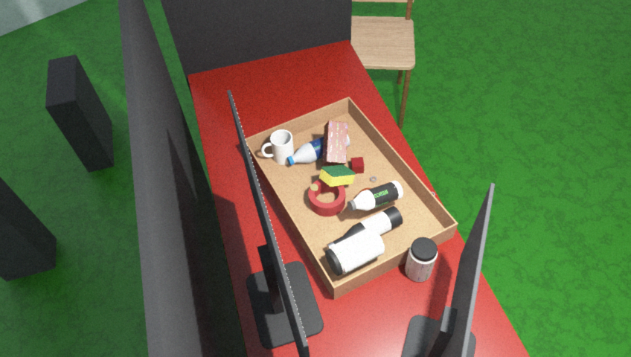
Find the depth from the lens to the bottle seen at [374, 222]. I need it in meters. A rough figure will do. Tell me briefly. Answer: Estimated at 1.4 metres.
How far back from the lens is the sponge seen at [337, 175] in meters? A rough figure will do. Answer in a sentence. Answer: The sponge seen at [337, 175] sits about 1.4 metres away.
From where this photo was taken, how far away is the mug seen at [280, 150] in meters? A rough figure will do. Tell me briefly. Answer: Approximately 1.5 metres.
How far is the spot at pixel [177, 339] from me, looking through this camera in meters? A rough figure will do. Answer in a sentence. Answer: I'd say 0.8 metres.
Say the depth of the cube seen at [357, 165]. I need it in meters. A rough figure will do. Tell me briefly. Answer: Estimated at 1.5 metres.
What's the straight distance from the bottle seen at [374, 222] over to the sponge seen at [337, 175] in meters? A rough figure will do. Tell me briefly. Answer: Just about 0.2 metres.
